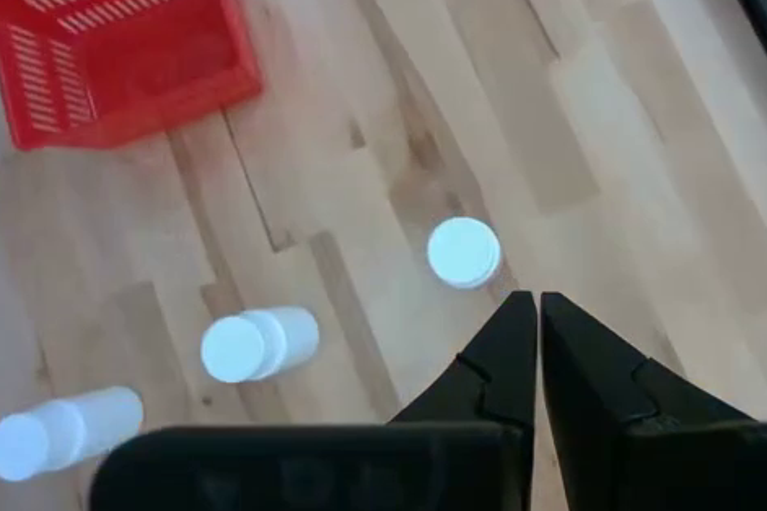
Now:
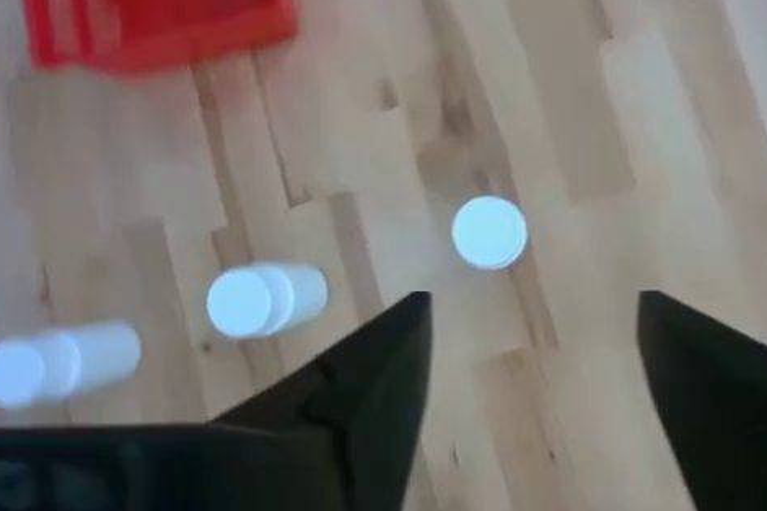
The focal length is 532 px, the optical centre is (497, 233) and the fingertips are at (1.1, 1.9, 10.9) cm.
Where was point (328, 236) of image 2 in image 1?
[313, 277]
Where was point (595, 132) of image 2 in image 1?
[554, 146]
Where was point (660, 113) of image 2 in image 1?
[613, 120]
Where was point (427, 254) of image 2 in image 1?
[408, 281]
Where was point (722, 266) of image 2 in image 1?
[694, 257]
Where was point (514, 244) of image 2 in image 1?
[488, 261]
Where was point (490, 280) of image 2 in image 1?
[470, 298]
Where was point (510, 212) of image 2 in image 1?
[481, 230]
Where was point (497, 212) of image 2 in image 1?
[468, 232]
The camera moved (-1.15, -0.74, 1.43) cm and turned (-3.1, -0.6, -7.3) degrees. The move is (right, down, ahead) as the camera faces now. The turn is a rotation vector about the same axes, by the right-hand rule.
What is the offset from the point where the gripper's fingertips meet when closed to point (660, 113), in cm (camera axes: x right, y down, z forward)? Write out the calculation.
Match in image 1: (613, 120)
Lens distortion: small
Without the rotation = (613, 120) rotated by (3.1, 0.6, 7.3) degrees = (636, 106)
Shift in x = 636 - 660 = -24 px
Pixels from centre = 636 - 497 = 139 px
Depth = (focal length × move right - pixels from centre × move ahead) / shift = (532 × (-1.15) - 139 × 1.43) / (-24) = (-611.8 - 198.77) / (-24) = -810.57 / (-24) = 33.8 cm
Right of the camera = (x - centre x) × depth / focal length = (660 - 497) × 33.8 / 532 = 10.4 cm
Down from the camera = (y - centre y) × depth / focal length = (113 - 233) × 33.8 / 532 = -7.6 cm
Offset = (right, down, depth) - fingertips = (10.4, -7.6, 33.8) - (1.1, 1.9, 10.9) = (9.3, -9.5, 22.9) cm
Between the fingers? no
